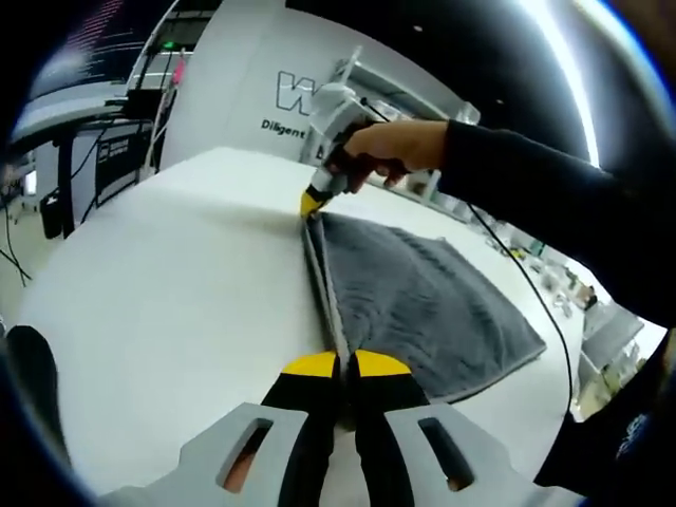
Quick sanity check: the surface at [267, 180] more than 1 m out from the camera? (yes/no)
No
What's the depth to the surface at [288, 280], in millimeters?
About 191 mm from the camera.
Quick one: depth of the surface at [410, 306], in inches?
About 7.9 in.
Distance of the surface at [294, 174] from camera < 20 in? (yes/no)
No
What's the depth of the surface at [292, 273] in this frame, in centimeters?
Around 20.4 cm.
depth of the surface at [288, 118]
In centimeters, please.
About 225.4 cm.
